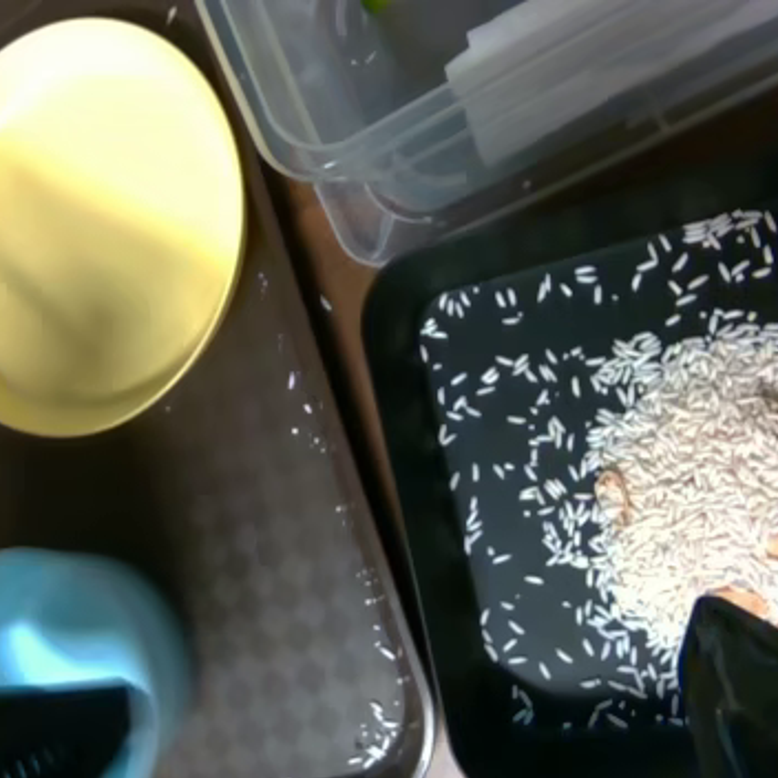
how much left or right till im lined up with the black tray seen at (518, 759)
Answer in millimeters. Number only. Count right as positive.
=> +70
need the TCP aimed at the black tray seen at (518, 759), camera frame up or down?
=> down
